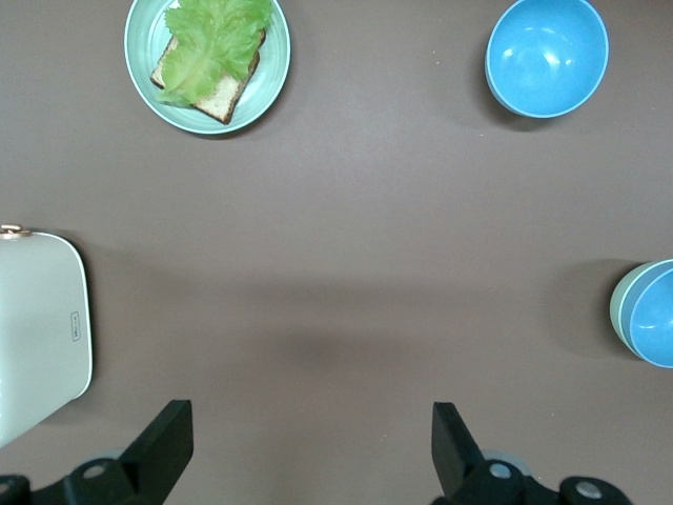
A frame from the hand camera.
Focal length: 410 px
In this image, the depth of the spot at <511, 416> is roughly 56.7 centimeters.
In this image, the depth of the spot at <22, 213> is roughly 54.5 centimeters.
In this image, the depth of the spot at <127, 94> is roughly 51.8 centimeters.
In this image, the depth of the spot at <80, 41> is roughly 51.1 centimeters.
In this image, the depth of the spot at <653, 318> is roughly 52.4 centimeters.
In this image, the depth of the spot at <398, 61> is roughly 50.4 centimeters.
